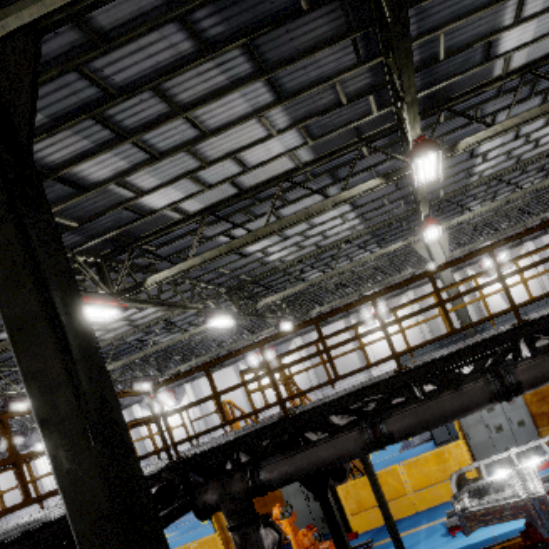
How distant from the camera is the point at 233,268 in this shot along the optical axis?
18.5m

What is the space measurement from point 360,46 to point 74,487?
739 centimetres

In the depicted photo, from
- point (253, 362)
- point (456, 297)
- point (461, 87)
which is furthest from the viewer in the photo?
point (253, 362)

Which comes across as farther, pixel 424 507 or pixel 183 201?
pixel 424 507

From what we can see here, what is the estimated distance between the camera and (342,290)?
101ft

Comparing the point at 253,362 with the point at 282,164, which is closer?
the point at 282,164

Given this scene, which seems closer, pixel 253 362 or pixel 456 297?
pixel 456 297

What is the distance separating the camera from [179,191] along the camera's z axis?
11.6 metres

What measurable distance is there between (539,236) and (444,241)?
16530 mm

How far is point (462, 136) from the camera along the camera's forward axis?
13.8 metres

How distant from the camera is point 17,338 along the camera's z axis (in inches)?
174

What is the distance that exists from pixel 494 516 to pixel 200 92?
836 centimetres

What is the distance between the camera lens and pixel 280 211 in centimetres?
1471

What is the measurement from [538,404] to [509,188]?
9566 mm

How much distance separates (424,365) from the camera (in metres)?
8.05

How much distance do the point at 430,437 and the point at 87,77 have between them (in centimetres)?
2237

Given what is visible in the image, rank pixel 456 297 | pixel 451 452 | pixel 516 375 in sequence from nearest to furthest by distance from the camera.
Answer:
1. pixel 516 375
2. pixel 456 297
3. pixel 451 452

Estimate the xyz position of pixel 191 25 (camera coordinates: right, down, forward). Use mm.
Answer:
(-919, -3027, 7150)

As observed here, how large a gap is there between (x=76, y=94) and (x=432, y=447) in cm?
2064

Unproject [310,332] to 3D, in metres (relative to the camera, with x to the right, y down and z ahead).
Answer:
(2.60, 3.85, 34.97)

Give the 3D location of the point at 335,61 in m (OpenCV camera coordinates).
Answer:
(1.06, -3.39, 8.81)

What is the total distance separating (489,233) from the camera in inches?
1194

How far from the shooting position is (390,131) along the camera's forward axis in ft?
38.1
